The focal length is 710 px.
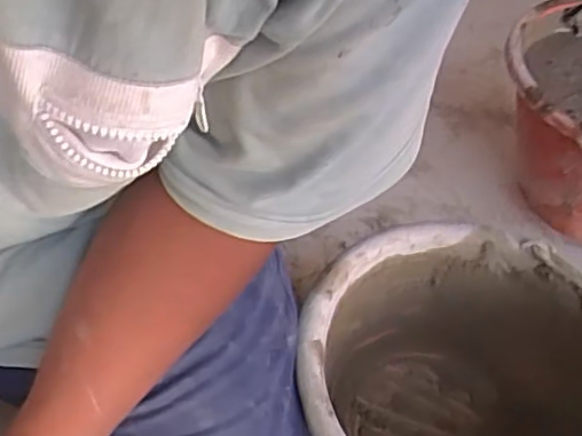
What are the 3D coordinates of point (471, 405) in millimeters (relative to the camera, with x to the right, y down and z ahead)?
(164, 172, 653)

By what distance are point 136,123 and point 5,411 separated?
486 millimetres

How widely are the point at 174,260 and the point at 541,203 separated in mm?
467

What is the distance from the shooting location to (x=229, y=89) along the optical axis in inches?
13.47

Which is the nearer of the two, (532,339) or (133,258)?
(133,258)

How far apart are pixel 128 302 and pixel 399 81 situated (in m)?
0.189

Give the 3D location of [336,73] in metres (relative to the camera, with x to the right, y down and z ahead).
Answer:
(0.019, -0.063, 0.315)

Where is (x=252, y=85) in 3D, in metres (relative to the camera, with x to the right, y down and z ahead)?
(-0.018, -0.061, 0.333)

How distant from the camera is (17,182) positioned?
347 mm

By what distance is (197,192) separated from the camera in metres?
0.387

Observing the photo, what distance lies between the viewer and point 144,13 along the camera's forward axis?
243mm

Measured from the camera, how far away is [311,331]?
1.740 ft

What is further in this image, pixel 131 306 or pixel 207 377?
pixel 207 377

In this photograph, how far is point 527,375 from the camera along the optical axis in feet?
2.009

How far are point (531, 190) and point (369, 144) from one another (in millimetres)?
425

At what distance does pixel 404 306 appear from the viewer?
2.054 ft

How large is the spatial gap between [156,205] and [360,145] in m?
0.121

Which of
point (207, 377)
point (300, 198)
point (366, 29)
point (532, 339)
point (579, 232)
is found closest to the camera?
point (366, 29)

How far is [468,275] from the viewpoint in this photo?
0.606m

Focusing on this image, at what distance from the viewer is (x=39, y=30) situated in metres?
0.255

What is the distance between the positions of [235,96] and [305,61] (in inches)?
1.80

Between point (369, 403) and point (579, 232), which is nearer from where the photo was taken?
point (369, 403)

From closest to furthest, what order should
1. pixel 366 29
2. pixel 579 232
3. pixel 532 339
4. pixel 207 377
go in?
pixel 366 29
pixel 207 377
pixel 532 339
pixel 579 232
